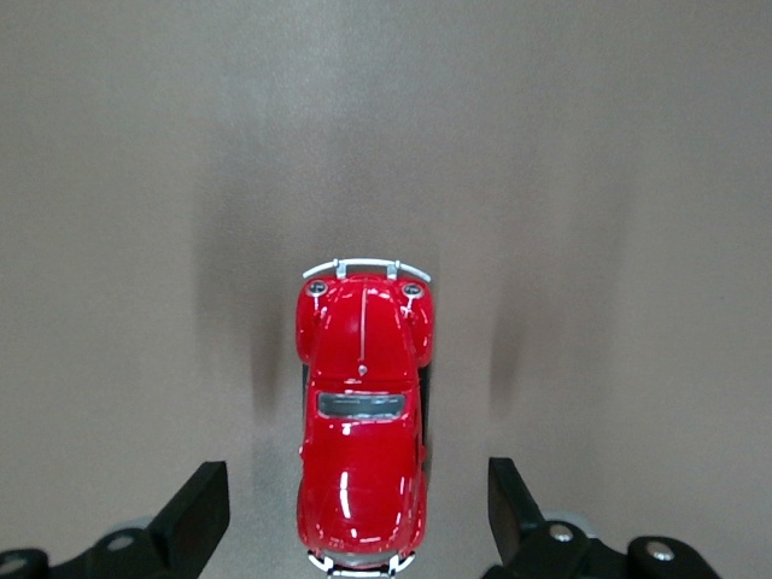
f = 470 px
**The toy at (363, 325): nearer than 90 mm to the end effector's fingertips? Return JSON.**
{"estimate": true}

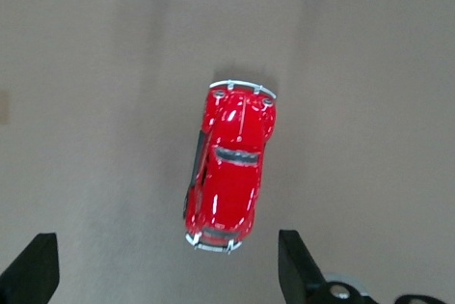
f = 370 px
**The red beetle toy at (241, 108): nearer than 210 mm to the end effector's fingertips? Return JSON.**
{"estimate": true}

